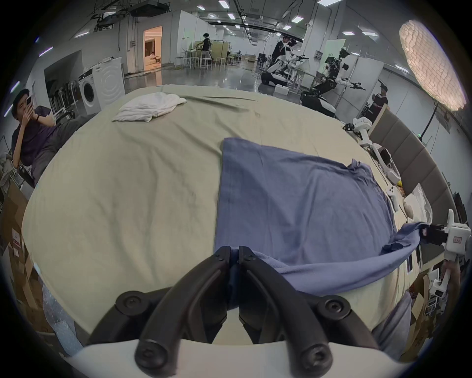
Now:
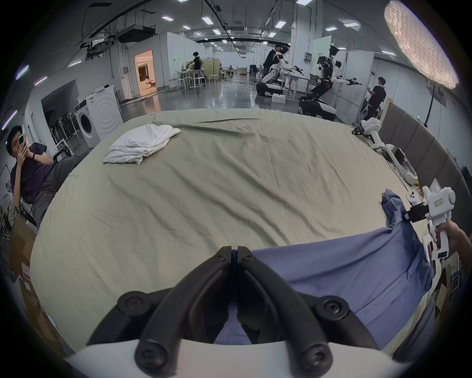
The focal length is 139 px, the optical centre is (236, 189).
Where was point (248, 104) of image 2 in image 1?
[250, 90]
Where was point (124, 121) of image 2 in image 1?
[126, 92]
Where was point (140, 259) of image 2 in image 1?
[142, 187]
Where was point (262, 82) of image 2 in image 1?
[268, 71]
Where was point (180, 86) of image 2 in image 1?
[185, 65]
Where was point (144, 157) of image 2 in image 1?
[153, 117]
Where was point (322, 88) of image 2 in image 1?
[325, 86]
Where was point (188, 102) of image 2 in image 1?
[192, 81]
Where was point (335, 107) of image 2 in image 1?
[336, 106]
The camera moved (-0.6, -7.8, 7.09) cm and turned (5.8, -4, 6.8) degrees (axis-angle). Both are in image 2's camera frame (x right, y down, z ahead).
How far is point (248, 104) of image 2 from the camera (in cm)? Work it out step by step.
Same point in image 1: (250, 90)
Lens distortion: too large to triangulate
Depth: about 242.5 cm
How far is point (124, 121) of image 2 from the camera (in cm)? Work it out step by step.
Same point in image 1: (126, 92)
Lens distortion: too large to triangulate
Depth: about 229.6 cm
